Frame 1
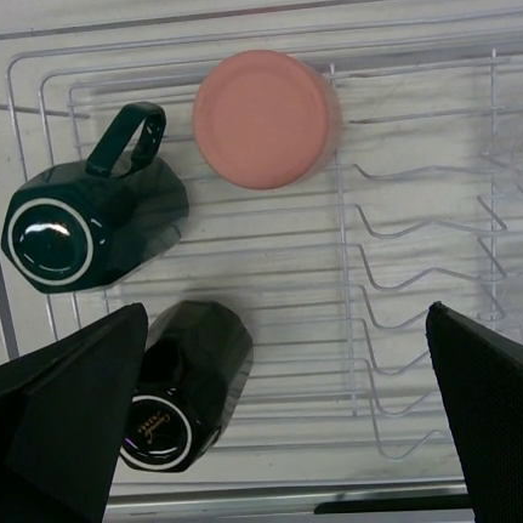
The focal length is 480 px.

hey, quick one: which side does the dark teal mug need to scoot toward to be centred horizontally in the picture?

right

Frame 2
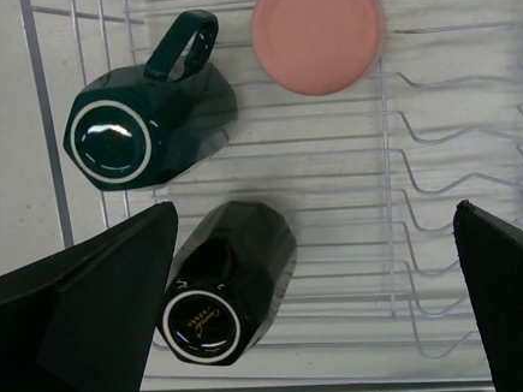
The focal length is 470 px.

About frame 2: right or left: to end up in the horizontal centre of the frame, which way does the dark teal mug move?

right

